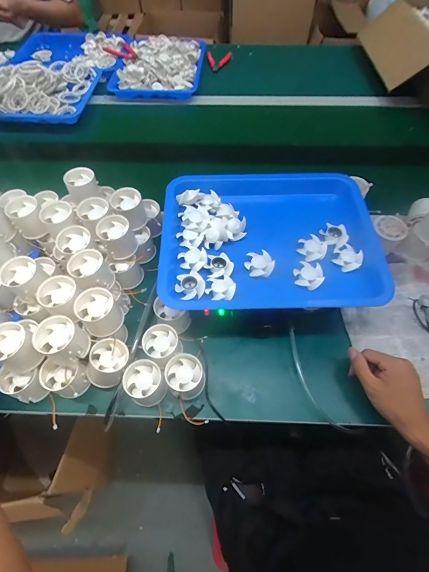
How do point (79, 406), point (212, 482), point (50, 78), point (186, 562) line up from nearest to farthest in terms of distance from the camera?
point (79, 406), point (212, 482), point (50, 78), point (186, 562)

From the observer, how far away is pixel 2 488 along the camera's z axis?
0.939 meters

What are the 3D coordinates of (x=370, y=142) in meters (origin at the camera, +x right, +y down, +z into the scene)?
(0.384, -0.354, 0.733)

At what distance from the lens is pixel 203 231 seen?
48.2cm

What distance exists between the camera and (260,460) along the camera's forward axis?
1.749 ft

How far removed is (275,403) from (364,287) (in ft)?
0.696

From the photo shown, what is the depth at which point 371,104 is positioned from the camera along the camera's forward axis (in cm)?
83.7

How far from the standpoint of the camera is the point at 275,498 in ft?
1.581

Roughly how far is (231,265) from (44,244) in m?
0.336

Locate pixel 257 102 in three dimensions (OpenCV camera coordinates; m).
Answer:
(0.119, -0.512, 0.831)

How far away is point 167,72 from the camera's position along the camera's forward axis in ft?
2.801

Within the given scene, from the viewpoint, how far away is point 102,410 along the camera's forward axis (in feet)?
1.409

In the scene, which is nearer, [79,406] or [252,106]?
[79,406]

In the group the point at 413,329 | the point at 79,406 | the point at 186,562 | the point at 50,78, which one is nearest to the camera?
the point at 79,406

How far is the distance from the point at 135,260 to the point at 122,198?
0.363ft

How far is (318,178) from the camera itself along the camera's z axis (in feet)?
1.730

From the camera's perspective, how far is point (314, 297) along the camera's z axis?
1.396 feet

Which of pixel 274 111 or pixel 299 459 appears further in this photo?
pixel 274 111

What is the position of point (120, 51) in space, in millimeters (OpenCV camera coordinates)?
(-297, -737, 936)

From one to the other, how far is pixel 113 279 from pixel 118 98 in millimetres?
645

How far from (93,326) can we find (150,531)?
88.1cm

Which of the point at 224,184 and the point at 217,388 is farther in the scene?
the point at 224,184

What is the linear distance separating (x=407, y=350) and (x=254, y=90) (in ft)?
3.466
